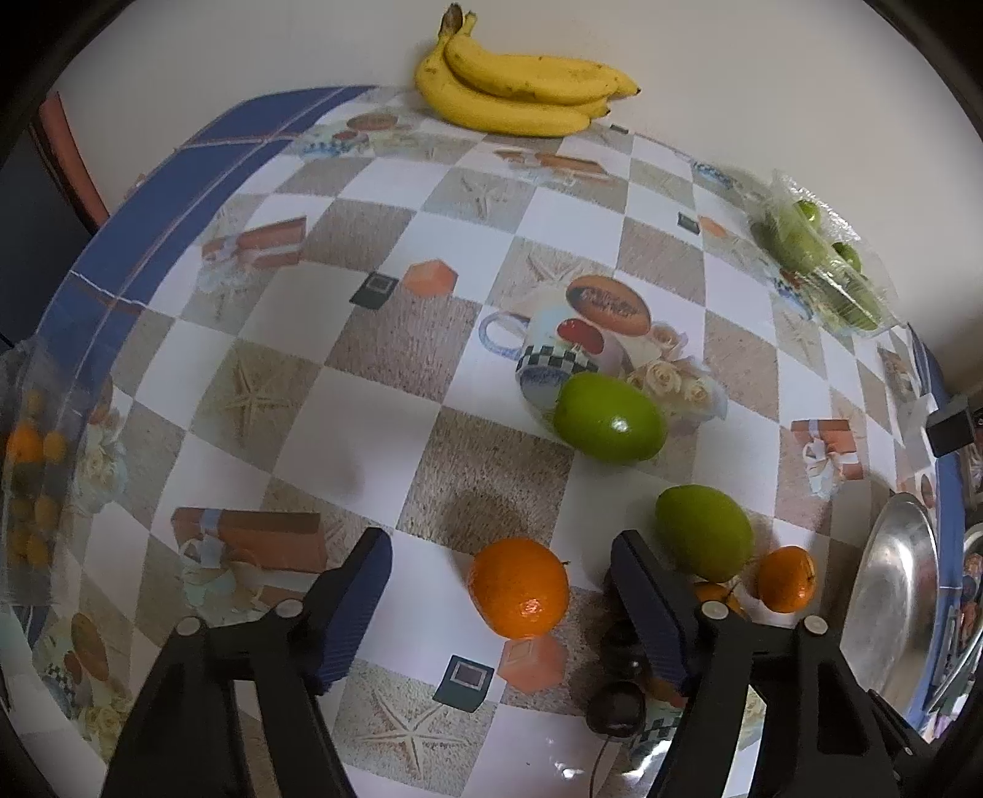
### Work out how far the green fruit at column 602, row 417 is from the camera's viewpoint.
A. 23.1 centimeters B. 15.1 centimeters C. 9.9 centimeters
B

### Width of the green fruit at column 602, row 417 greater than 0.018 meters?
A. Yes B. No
A

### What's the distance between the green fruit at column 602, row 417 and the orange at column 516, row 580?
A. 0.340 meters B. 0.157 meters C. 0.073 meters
C

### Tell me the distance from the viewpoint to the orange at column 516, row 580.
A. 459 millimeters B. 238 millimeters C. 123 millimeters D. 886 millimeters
C

